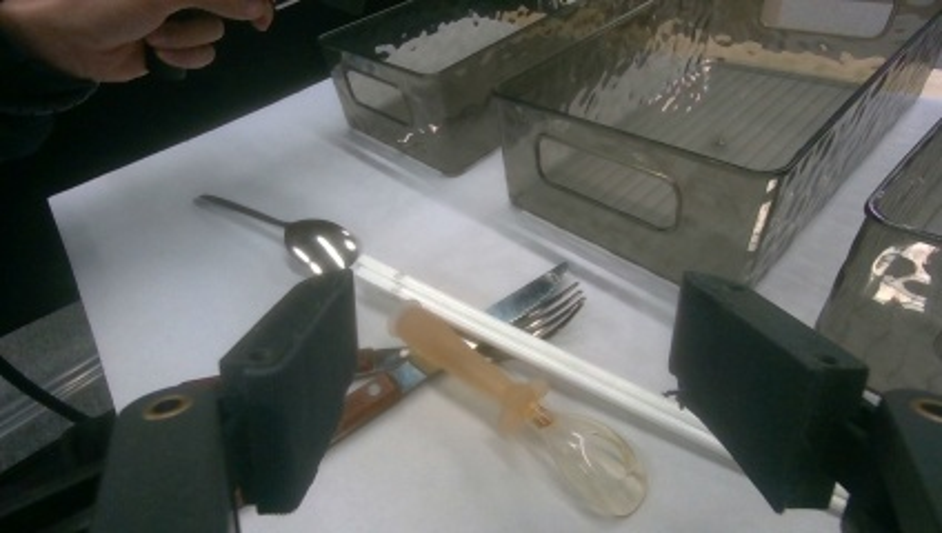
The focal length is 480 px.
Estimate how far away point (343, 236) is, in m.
0.31
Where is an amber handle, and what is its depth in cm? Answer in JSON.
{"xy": [378, 394], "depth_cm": 21.2}
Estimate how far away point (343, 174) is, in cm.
37.8
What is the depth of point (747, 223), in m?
0.20
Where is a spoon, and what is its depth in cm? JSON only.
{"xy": [596, 460], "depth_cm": 18.2}
